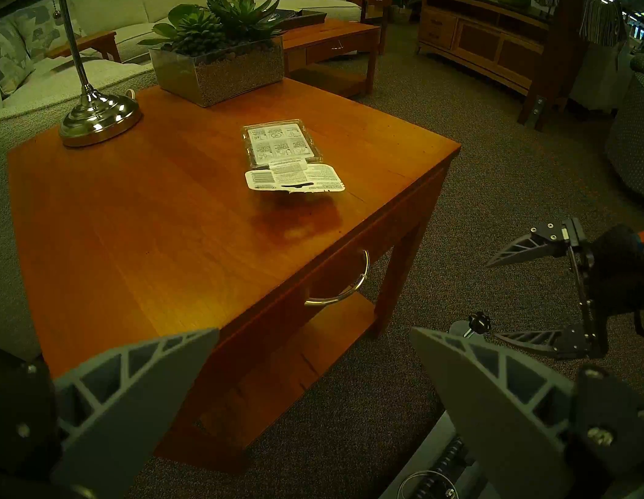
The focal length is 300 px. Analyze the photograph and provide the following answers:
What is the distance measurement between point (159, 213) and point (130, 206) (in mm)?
46

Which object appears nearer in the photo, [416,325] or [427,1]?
[416,325]

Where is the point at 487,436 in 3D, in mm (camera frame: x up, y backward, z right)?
(-48, -68, 43)

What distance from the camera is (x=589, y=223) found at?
1.265 meters

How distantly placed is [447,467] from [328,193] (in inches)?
23.90

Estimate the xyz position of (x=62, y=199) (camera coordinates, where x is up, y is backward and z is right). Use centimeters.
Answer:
(6.7, -33.9, -34.2)

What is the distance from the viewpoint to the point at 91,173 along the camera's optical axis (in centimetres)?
37.5

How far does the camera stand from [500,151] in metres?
1.640

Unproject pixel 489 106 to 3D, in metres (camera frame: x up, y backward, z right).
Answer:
(1.062, -2.074, 1.252)

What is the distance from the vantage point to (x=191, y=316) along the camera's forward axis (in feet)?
0.781

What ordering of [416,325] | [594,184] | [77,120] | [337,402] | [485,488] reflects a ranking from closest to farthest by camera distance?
[77,120] → [485,488] → [337,402] → [416,325] → [594,184]

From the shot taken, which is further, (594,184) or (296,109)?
(594,184)

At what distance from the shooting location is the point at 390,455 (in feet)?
2.200

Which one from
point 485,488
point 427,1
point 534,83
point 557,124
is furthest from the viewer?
point 427,1

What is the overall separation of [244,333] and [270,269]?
0.204 ft

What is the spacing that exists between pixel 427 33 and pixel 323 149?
323.3 centimetres

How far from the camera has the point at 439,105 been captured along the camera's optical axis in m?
2.015

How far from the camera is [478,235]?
1185mm

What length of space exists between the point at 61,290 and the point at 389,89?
243.9cm

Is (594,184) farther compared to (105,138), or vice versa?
(594,184)

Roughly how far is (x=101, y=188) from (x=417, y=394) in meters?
0.838

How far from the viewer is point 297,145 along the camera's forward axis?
363 mm

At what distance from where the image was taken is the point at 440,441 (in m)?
0.619
